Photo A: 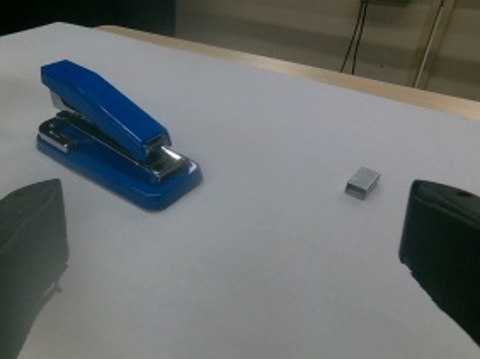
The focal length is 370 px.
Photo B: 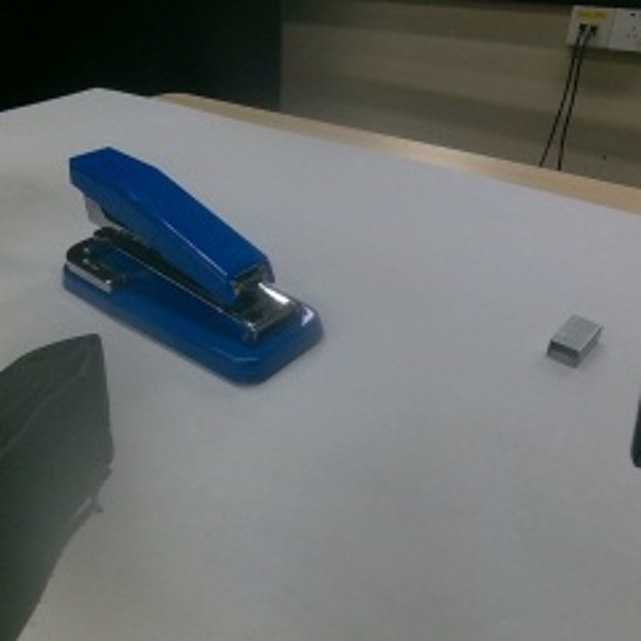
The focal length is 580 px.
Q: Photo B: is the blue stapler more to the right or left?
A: left
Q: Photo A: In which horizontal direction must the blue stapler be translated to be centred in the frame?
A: right
